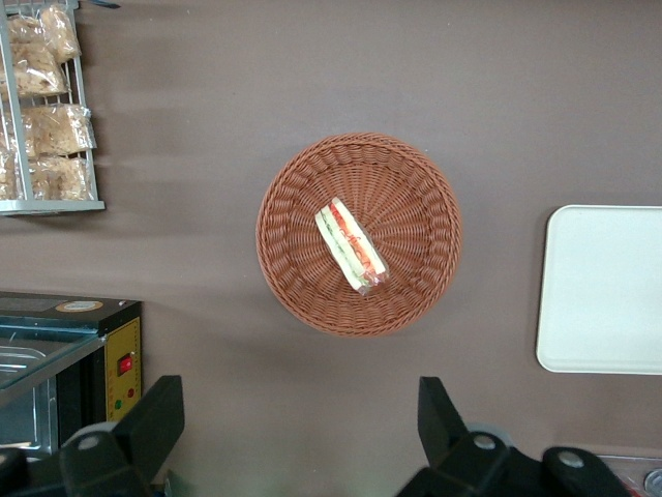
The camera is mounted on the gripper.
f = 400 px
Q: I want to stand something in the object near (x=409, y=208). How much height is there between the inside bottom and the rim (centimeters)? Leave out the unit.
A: 4.4
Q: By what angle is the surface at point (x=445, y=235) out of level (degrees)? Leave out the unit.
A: 60
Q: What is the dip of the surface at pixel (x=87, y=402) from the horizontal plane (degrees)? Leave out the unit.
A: 24
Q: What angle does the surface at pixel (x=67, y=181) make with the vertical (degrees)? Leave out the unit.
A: 86
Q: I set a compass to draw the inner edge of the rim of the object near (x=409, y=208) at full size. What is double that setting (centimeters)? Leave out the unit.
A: 27.6
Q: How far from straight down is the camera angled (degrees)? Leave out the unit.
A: 7
